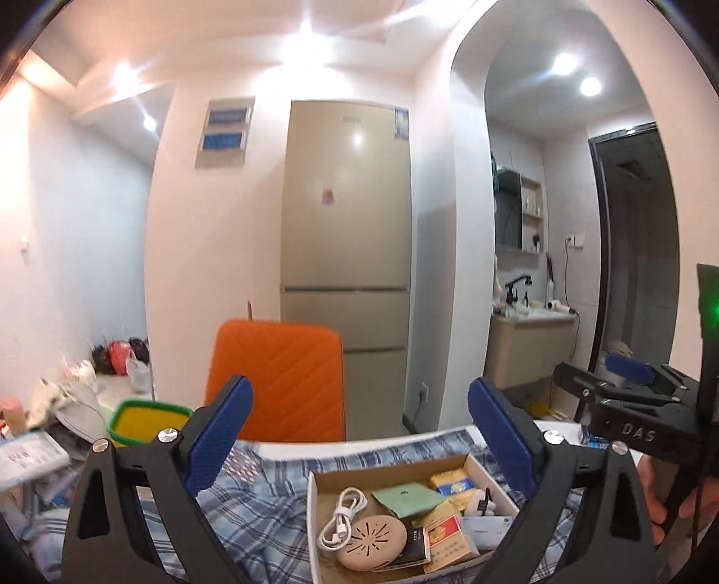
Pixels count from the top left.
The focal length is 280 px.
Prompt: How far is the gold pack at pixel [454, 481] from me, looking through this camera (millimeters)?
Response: 318

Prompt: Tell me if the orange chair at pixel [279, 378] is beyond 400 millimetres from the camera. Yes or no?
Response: yes

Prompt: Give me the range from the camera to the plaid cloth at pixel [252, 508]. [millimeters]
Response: 257

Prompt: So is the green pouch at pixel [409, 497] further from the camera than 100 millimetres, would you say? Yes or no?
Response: yes

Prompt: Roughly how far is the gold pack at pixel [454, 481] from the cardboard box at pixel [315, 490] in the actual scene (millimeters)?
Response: 197

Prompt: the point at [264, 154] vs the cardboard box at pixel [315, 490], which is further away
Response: point at [264, 154]

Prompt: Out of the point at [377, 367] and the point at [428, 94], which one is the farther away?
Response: point at [428, 94]

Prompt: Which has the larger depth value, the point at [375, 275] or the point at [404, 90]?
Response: point at [404, 90]

